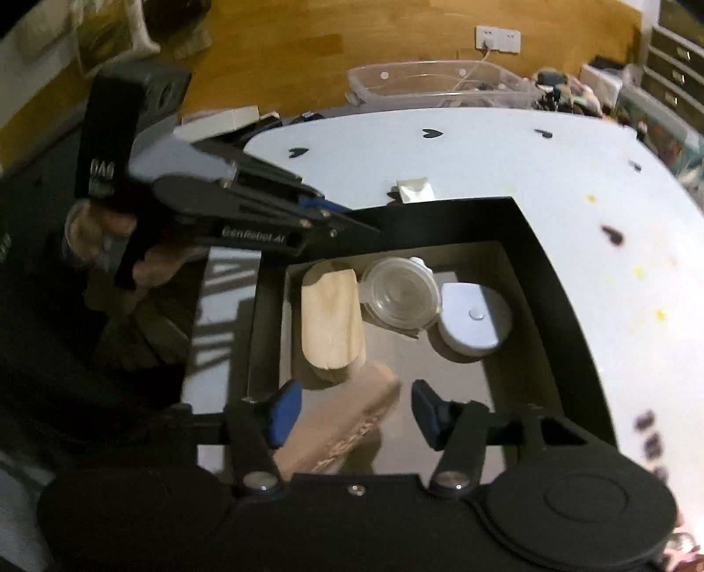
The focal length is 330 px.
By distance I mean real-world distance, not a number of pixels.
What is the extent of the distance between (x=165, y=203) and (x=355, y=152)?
1.012 feet

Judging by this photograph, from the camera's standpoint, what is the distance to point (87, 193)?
0.383 feet

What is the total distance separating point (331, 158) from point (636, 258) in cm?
37.1

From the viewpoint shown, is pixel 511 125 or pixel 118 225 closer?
pixel 118 225

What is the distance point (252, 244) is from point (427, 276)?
0.108 meters

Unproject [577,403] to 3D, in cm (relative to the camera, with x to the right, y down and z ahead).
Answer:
(12.0, 5.4, 14.5)

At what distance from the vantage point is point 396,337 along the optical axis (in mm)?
229

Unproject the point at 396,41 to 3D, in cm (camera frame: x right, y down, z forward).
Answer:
(11.5, -81.2, 76.0)

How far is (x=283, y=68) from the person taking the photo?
0.807 metres

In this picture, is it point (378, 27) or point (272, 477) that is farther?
point (378, 27)

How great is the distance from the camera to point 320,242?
0.747ft

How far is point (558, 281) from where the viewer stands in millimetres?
161

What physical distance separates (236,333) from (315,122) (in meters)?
0.361

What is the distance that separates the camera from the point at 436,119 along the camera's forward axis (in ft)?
1.363

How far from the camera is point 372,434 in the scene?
0.192 metres

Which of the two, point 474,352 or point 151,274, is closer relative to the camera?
point 151,274

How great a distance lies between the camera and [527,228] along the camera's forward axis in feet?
0.617

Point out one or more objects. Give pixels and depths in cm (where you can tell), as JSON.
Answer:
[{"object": "black box", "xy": [541, 264], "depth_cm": 17.8}, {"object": "white round container", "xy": [473, 319], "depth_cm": 21.1}, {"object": "clear round lid", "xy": [403, 297]}, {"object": "white table cover", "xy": [506, 159], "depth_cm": 34.6}, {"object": "pale wooden block", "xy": [331, 319], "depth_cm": 21.5}]
